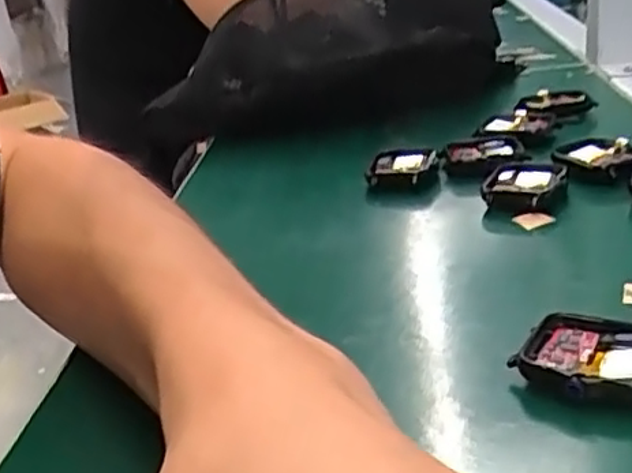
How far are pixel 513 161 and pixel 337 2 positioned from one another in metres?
0.239

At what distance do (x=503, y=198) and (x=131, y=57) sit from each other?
0.756 metres

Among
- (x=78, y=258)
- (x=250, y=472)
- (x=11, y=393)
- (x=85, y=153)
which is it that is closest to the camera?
(x=250, y=472)

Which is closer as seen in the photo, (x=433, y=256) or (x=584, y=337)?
(x=584, y=337)

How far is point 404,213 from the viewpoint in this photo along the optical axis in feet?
1.306

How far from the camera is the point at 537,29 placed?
2.817 ft

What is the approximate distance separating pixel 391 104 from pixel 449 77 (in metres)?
0.049

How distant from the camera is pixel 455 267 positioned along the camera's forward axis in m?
0.384

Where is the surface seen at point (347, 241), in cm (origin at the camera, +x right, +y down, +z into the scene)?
(1.6, 0.3, 38.9)

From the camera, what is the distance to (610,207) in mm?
386

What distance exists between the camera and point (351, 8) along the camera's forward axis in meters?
0.582

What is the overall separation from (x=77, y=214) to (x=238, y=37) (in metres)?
0.355

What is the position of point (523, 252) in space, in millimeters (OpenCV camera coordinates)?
(98, 8, 370)

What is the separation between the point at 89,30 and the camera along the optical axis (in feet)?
3.621

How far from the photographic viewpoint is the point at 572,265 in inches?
14.85

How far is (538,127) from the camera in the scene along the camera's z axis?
18.83 inches

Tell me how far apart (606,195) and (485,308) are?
0.274 feet

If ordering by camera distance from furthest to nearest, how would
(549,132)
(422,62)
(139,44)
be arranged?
(139,44)
(422,62)
(549,132)

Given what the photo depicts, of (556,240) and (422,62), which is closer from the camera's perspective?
(556,240)

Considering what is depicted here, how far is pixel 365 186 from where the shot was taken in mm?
443

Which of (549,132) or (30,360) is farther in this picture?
(30,360)

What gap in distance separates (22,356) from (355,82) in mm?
1343

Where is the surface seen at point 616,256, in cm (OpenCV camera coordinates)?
(14.5, 1.0, 37.6)
